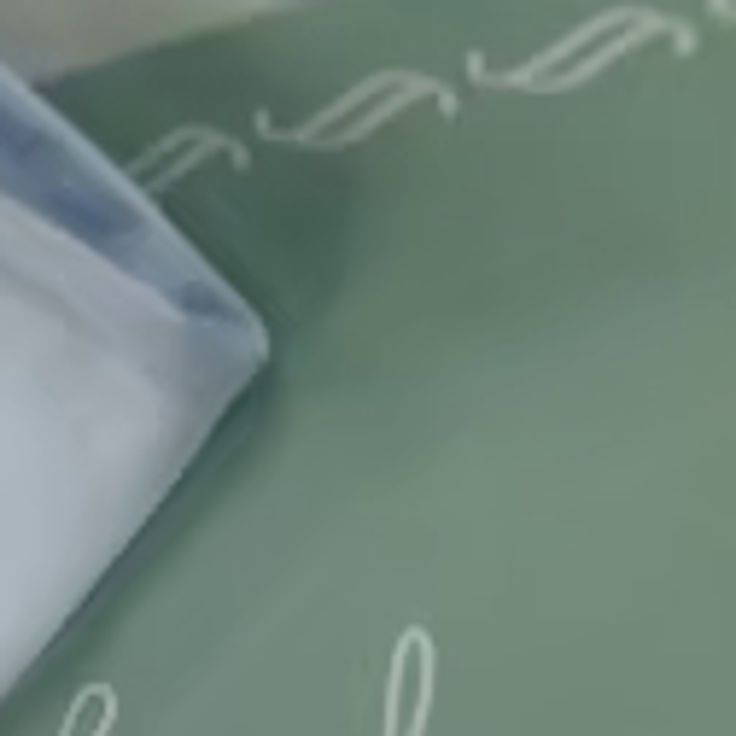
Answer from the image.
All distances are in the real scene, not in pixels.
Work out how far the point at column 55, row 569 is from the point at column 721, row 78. 14.9 centimeters
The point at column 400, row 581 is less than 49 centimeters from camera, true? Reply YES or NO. YES
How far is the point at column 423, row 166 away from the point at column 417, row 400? 3.9 centimeters
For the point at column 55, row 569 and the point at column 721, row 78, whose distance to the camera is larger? the point at column 55, row 569
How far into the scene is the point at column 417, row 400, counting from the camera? 23.6 centimeters
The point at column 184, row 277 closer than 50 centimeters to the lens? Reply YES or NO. YES
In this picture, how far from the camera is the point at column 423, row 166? 23.0 centimeters
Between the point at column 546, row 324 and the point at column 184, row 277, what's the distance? 6.4 centimeters
